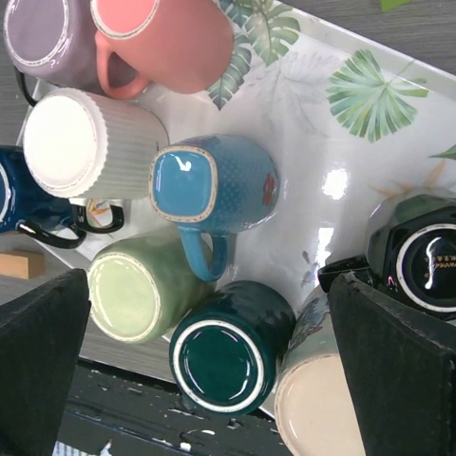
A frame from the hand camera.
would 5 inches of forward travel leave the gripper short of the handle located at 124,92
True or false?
true

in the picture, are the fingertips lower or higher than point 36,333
higher

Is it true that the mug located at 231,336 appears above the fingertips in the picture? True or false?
false

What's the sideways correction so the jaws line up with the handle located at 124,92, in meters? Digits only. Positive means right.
-0.078

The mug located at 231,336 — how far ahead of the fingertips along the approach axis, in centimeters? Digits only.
4.8

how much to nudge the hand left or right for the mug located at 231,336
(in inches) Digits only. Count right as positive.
0.5

